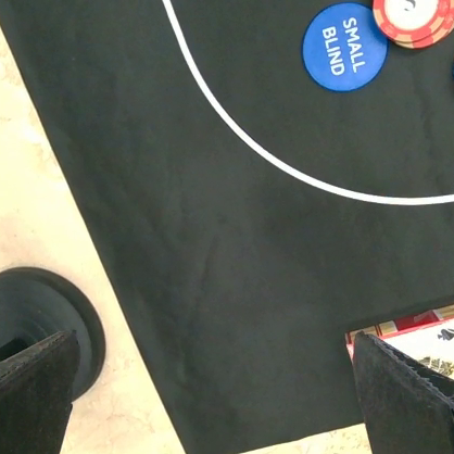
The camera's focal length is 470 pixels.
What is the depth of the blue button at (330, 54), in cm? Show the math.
Real span ≈ 4.5 cm
Edge pixels: (306, 68), (377, 29)
Span in pixels = √((377 − 306)² + (68 − 29)²) = 81 px
Depth = focal length × real span / span in pixels = 470 × 4.5 / 81 = 26.1 cm
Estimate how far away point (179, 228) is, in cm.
31.6
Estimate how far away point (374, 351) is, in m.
0.128
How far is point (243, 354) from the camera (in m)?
0.330
